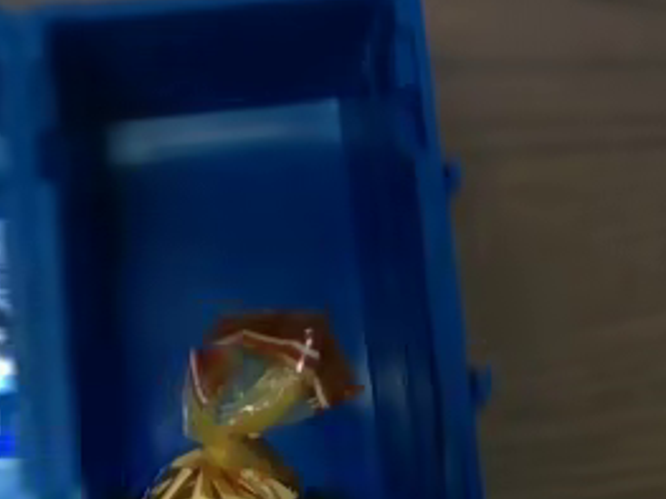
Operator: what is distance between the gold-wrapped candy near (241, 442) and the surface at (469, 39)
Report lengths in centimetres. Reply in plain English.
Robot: Roughly 23.6cm in a straight line.
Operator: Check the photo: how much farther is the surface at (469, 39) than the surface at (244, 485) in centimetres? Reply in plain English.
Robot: The gap is 21.4cm.
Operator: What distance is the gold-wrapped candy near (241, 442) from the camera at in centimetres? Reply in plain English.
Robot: Estimated at 9.5cm.
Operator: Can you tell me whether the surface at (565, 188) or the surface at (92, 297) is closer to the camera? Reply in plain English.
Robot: I'd say the surface at (92, 297).
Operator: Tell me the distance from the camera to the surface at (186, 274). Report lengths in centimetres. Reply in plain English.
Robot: Roughly 27.0cm.
